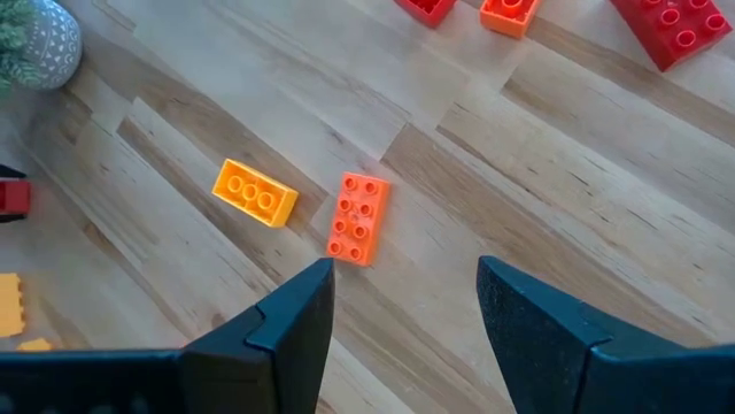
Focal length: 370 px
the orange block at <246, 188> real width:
0.03 meters
